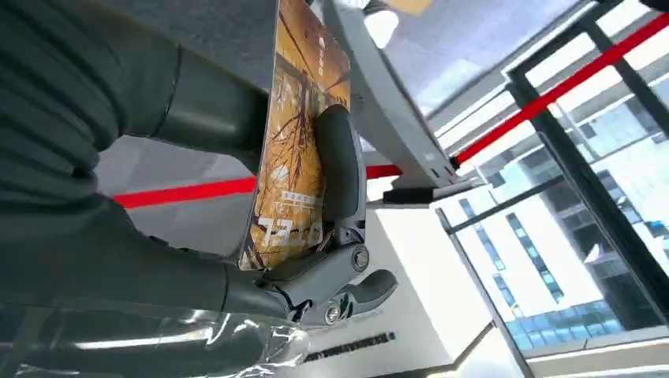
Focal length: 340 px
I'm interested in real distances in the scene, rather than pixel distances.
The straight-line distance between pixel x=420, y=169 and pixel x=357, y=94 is forty-one centimetres.
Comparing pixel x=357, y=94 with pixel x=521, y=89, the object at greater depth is pixel x=521, y=89.
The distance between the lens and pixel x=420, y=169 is one hundred twenty-four centimetres.
